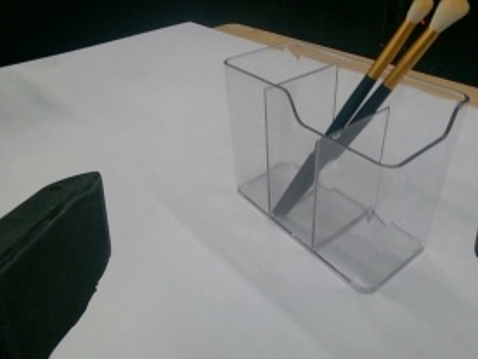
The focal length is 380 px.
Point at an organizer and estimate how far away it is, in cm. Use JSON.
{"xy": [359, 219], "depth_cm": 18.4}
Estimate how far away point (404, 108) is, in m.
0.21
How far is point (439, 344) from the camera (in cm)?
18.2
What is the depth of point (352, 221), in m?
0.19
